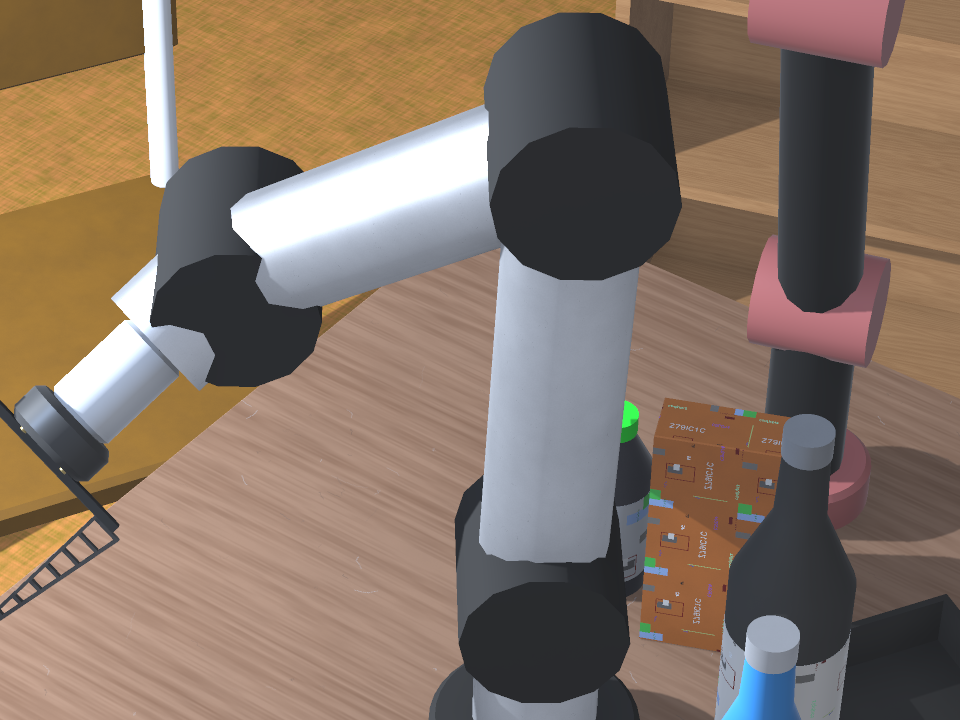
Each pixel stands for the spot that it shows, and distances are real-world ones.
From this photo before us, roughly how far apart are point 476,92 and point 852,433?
74.84 inches

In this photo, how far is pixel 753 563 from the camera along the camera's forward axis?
1.838 m

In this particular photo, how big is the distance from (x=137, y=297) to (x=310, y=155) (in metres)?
2.059

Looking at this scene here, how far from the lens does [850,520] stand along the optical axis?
217.3 cm

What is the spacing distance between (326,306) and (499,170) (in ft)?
6.719

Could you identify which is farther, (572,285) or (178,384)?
(178,384)

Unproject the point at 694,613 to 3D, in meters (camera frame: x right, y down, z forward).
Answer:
(0.141, 0.167, 2.060)

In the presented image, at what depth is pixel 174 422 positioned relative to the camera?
2.804 metres

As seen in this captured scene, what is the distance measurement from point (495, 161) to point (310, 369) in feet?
2.161

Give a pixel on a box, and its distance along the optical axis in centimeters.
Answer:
(703, 514), 200.5 centimeters

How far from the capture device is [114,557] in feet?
7.009

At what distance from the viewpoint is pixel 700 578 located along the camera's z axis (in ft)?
6.690

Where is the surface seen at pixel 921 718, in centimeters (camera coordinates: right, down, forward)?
(28.7, 23.3, 202.9)

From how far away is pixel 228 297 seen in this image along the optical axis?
185.4 centimetres

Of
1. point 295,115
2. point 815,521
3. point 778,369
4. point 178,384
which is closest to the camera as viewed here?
point 815,521

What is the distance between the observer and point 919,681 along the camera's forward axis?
80.91 inches

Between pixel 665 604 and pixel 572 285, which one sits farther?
pixel 665 604

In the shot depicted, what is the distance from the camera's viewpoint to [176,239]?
1.869 meters
